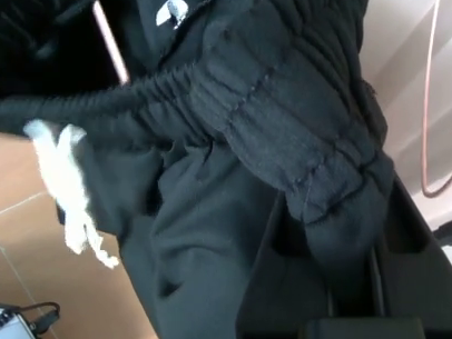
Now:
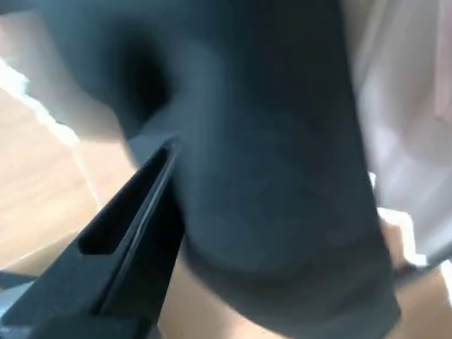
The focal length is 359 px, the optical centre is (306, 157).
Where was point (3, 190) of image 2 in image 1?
out of view
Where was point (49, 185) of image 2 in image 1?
out of view
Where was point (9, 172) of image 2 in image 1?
out of view
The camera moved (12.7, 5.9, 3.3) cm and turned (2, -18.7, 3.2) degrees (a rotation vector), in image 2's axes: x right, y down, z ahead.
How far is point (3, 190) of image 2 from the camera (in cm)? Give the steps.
Same point in image 1: out of view, so can't triangulate
Depth by eye ≈ 119.2 cm
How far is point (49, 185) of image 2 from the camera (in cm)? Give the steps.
Same point in image 1: out of view, so can't triangulate
Depth by eye ≈ 120.6 cm
